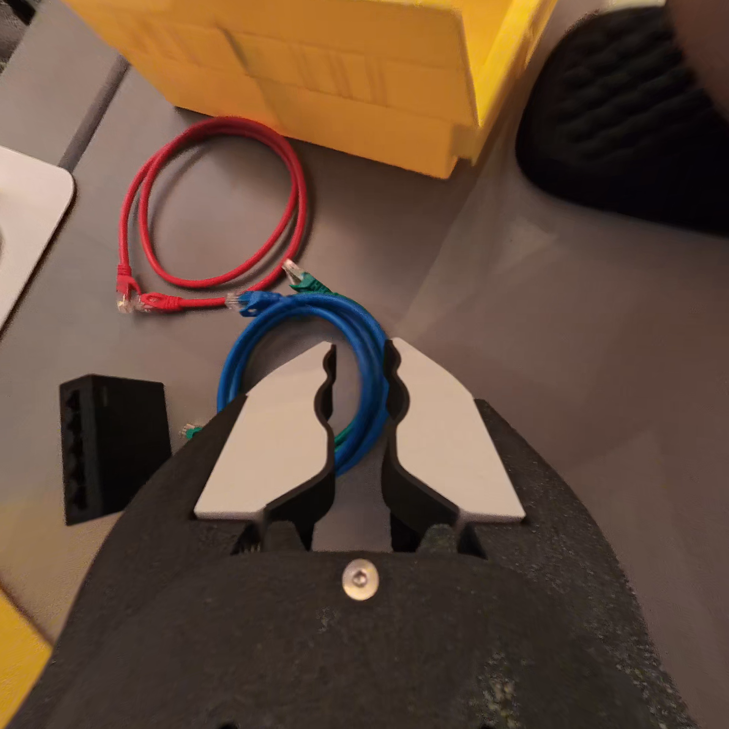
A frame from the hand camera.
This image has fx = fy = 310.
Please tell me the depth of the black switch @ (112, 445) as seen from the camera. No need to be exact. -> 18 centimeters
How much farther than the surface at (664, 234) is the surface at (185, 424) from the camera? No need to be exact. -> 4 centimeters
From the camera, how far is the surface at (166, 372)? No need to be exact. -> 24 centimeters
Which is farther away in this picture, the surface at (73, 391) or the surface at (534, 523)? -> the surface at (73, 391)
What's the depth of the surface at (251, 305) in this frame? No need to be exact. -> 19 centimeters
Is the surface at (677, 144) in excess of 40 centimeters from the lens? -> no
